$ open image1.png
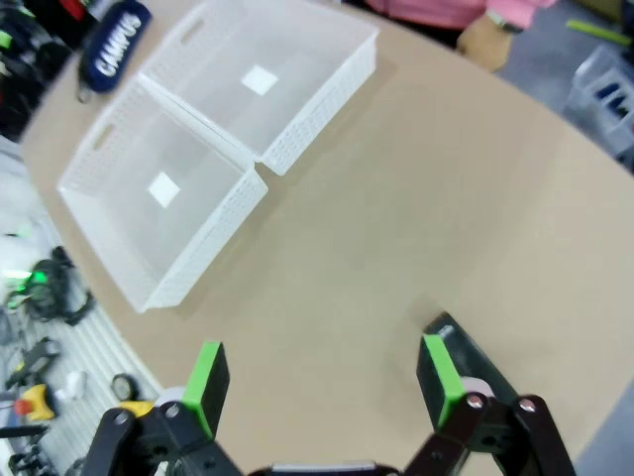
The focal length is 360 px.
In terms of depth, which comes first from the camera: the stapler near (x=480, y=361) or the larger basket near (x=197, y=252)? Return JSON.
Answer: {"value": "stapler"}
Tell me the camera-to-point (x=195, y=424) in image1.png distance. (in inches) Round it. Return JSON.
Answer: {"value_in": 3}
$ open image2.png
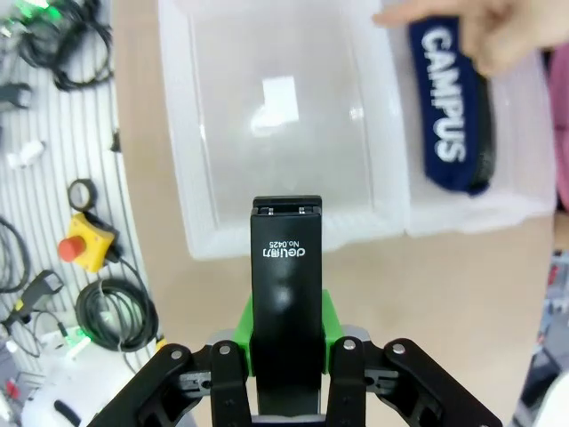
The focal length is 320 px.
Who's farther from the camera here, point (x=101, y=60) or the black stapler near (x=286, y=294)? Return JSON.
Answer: {"value": "point (x=101, y=60)"}
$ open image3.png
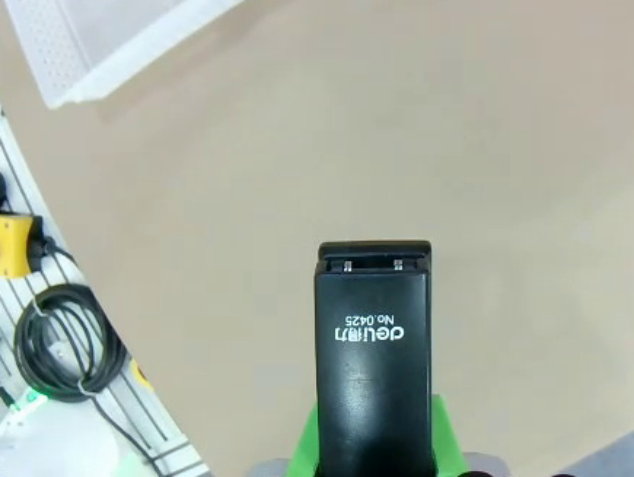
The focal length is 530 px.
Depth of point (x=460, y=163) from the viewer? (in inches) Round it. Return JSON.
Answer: {"value_in": 16}
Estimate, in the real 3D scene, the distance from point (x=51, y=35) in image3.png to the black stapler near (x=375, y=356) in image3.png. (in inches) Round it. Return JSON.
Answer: {"value_in": 17}
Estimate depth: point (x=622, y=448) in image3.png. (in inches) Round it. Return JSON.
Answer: {"value_in": 50}
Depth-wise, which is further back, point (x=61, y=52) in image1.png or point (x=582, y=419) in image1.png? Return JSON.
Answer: {"value": "point (x=61, y=52) in image1.png"}
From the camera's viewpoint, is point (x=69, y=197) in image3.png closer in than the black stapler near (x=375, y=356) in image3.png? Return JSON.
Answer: {"value": false}
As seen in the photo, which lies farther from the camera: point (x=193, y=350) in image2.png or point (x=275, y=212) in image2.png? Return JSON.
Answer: {"value": "point (x=193, y=350) in image2.png"}
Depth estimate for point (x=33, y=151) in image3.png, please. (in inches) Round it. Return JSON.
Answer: {"value_in": 18}
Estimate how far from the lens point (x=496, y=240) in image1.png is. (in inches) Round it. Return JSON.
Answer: {"value_in": 14}
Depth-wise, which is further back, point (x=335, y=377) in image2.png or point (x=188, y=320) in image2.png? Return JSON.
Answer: {"value": "point (x=188, y=320) in image2.png"}
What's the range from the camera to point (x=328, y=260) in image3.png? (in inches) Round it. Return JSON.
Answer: {"value_in": 5}
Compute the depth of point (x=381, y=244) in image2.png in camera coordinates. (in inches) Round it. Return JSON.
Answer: {"value_in": 15}
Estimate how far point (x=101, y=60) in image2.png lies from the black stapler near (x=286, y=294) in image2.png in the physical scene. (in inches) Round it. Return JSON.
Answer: {"value_in": 22}
